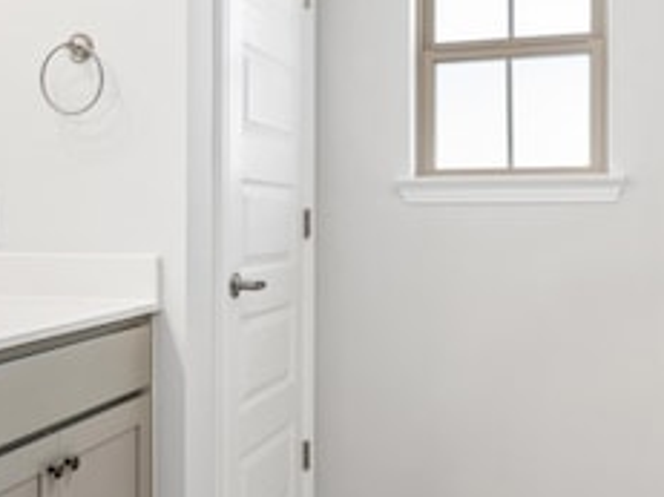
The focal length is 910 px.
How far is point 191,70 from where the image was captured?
1991 mm

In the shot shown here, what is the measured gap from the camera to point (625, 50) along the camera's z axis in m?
2.83

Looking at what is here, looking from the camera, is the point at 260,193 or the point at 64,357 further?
the point at 260,193

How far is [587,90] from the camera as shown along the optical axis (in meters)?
2.95

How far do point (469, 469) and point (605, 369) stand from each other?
0.51 m

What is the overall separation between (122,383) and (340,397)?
131cm

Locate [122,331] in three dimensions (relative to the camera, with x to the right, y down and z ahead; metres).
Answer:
(-0.44, 0.17, 1.86)

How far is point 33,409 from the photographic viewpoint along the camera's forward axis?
155 centimetres

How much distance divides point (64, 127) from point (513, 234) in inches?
57.6

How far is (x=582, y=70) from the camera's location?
2959mm

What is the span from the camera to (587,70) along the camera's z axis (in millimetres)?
2951

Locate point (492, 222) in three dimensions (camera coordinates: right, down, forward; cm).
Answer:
(48, -8, 293)

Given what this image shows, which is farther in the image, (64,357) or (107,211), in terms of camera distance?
(107,211)

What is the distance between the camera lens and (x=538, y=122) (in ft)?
9.83

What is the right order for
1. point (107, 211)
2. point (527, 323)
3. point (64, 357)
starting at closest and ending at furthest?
1. point (64, 357)
2. point (107, 211)
3. point (527, 323)

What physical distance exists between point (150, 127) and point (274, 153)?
0.65 metres

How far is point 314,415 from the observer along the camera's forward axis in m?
3.05

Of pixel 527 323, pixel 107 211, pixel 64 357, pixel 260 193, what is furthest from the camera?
pixel 527 323

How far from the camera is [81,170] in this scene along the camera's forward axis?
2.04 metres

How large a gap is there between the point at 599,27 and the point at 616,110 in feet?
0.91

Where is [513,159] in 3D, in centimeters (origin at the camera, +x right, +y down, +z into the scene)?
(55, -29, 301)

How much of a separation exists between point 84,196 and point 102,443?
58 centimetres
